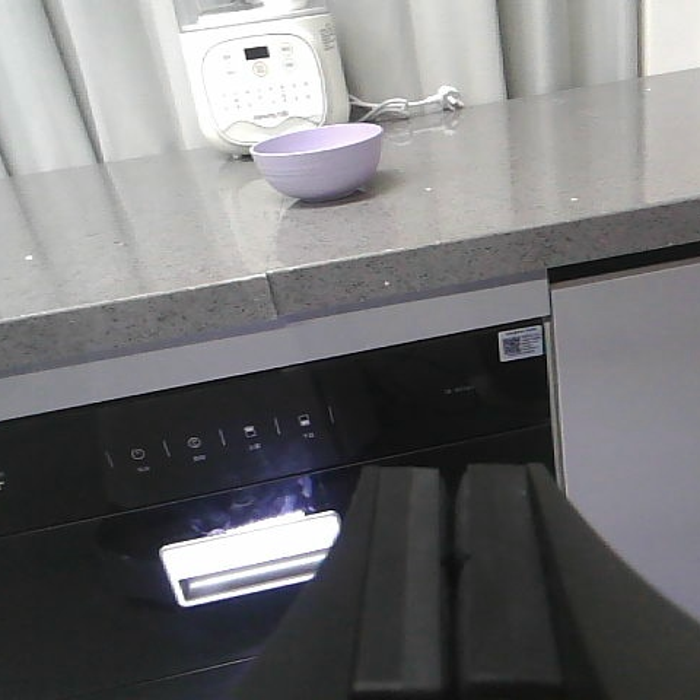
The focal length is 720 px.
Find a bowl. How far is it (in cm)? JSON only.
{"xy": [321, 164], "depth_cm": 68.8}
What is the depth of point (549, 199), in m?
0.65
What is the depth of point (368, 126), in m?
0.77
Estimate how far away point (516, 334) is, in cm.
63.7
